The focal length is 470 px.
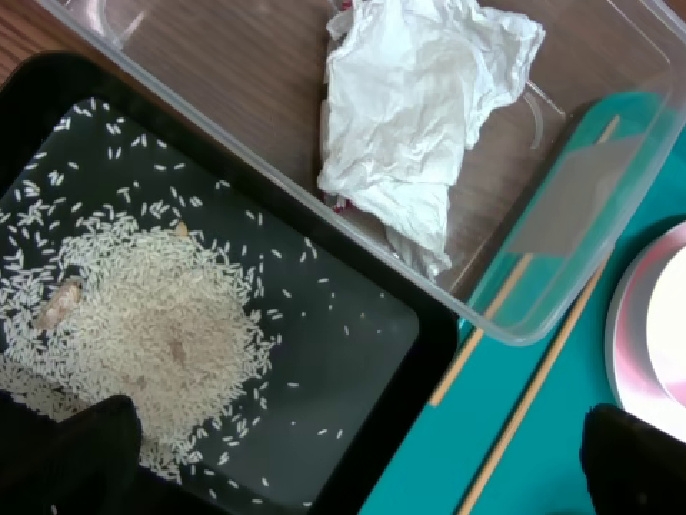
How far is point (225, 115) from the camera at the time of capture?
28.4 centimetres

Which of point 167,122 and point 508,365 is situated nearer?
point 167,122

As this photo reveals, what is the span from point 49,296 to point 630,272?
375 mm

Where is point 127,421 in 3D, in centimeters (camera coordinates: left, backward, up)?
(4.2, -9.3, -3.2)

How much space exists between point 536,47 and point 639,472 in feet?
0.899

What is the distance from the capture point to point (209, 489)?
280 millimetres

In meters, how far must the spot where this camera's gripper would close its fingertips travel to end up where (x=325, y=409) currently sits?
0.204

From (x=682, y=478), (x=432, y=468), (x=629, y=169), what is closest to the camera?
(x=682, y=478)

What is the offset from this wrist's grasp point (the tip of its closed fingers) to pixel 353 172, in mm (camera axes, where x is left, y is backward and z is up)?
(-1, -123, 74)

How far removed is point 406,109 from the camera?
243 mm

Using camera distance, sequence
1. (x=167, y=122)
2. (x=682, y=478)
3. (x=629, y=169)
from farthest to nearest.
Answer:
1. (x=167, y=122)
2. (x=629, y=169)
3. (x=682, y=478)

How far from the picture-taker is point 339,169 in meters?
0.216

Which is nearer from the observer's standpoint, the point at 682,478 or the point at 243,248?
the point at 682,478

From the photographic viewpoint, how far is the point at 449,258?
0.985 feet

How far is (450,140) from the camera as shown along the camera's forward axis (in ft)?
0.777

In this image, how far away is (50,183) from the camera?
26.7 cm

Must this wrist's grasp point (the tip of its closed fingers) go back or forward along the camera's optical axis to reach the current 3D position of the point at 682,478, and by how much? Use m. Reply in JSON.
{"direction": "back", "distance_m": 0.031}

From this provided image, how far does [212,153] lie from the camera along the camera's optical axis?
0.897 ft

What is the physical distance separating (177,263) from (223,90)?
10.8 centimetres

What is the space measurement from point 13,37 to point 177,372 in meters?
0.212

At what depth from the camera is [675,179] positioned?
1.085 feet

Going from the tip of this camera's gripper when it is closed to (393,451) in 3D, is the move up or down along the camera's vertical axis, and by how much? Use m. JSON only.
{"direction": "down", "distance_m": 0.081}

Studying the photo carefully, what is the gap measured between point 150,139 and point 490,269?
0.730 feet

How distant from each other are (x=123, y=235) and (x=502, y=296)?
215 millimetres

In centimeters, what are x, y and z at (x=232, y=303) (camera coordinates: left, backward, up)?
(6.6, -28.0, -2.8)

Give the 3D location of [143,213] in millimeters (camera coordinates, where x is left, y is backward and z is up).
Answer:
(115, -273, 25)
